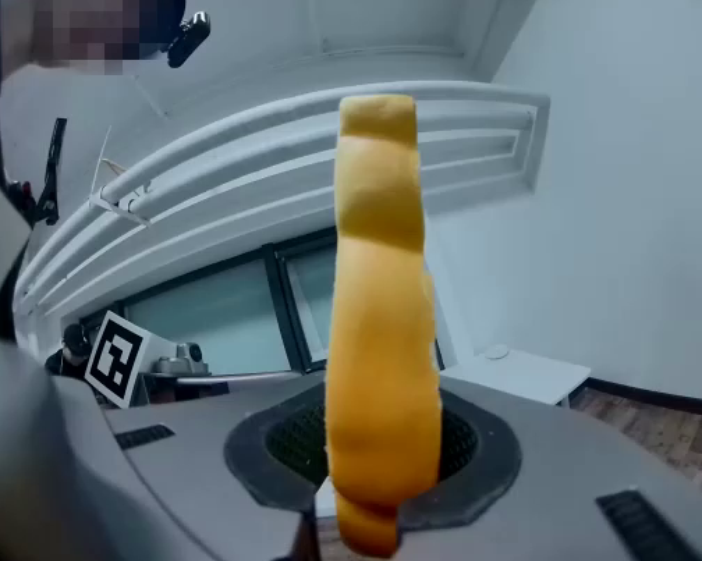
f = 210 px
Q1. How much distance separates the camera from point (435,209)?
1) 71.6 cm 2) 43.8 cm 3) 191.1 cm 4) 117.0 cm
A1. 4

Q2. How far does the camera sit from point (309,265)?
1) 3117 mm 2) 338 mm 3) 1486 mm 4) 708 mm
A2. 3

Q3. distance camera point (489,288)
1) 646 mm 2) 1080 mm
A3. 2

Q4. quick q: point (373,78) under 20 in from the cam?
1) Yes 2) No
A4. 2

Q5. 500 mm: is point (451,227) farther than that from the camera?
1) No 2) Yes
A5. 2

